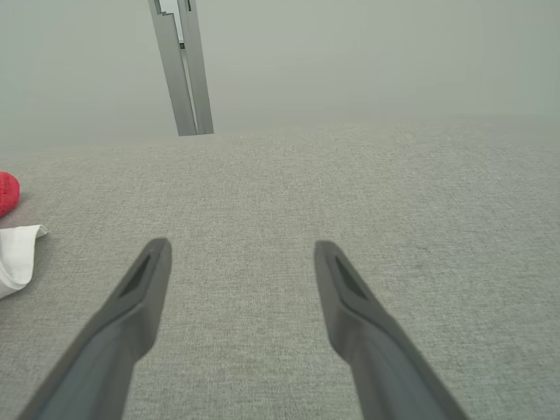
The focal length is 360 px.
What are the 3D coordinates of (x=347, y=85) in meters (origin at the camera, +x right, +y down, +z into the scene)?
(0.123, -0.230, 0.699)

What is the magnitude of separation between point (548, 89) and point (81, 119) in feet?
2.946

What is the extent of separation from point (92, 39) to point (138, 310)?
71.1 centimetres

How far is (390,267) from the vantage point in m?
0.232

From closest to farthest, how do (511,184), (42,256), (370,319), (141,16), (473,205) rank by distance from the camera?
(370,319) < (42,256) < (473,205) < (511,184) < (141,16)

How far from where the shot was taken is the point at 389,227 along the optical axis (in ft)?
0.863

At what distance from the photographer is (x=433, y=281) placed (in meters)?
0.224

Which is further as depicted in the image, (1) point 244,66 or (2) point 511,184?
(1) point 244,66

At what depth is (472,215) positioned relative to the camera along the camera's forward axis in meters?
0.275

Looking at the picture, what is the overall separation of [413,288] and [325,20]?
55.4 centimetres

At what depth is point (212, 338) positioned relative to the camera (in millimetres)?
190

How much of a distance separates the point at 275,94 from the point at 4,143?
0.600m

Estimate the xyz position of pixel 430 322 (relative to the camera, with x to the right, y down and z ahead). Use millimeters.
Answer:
(79, 60, 201)

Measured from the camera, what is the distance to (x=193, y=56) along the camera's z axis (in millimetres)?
655

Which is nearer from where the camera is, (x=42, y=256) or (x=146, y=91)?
(x=42, y=256)

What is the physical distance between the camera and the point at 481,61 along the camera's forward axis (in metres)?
0.689

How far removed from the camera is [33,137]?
0.719m

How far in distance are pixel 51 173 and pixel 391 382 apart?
1.267 ft

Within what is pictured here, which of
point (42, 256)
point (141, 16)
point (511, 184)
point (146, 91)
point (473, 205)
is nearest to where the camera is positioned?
point (42, 256)

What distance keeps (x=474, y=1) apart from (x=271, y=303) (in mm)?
662

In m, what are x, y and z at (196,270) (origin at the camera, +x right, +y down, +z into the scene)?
(-0.053, 0.039, 0.228)

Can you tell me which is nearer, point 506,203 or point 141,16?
point 506,203

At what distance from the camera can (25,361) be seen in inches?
6.93
